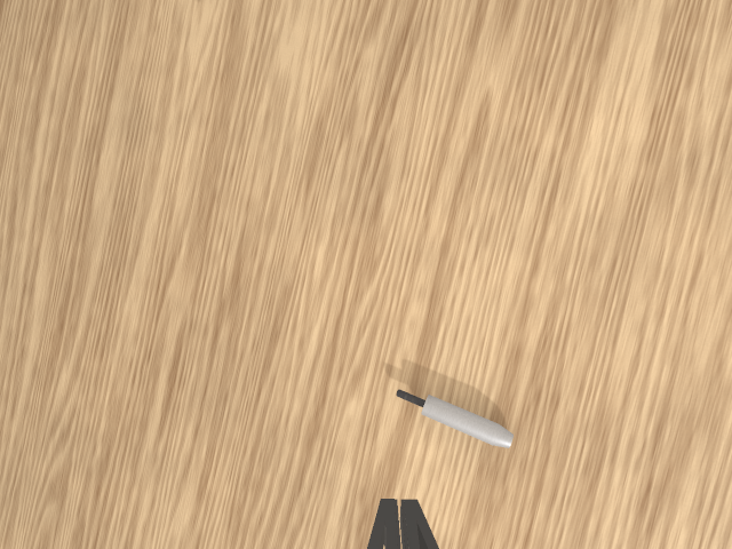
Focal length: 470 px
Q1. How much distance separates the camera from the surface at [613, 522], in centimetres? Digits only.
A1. 20.0

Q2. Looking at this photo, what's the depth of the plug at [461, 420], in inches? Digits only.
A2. 8.2

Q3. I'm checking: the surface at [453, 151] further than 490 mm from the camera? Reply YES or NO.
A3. NO

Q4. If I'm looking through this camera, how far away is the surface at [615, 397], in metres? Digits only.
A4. 0.200

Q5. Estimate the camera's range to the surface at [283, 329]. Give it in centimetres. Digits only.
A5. 24.5

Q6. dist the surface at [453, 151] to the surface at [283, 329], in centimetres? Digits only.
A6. 12.2

